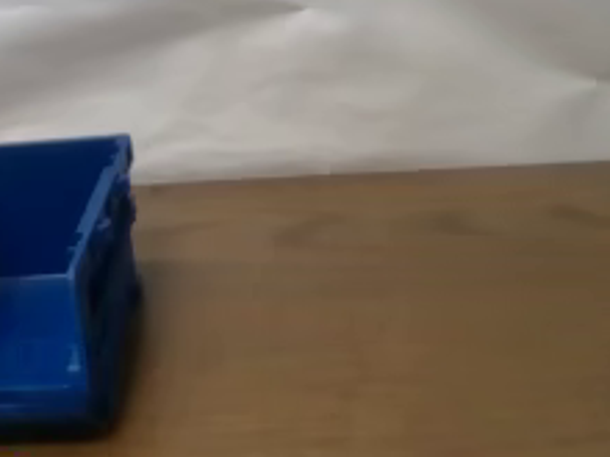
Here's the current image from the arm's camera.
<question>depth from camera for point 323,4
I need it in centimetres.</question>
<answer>56.7 cm</answer>
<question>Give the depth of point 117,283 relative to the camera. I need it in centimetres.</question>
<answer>42.4 cm</answer>
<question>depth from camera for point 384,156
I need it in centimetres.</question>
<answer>61.8 cm</answer>
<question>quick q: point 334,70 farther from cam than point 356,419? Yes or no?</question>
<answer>yes</answer>
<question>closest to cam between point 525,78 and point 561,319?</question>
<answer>point 561,319</answer>
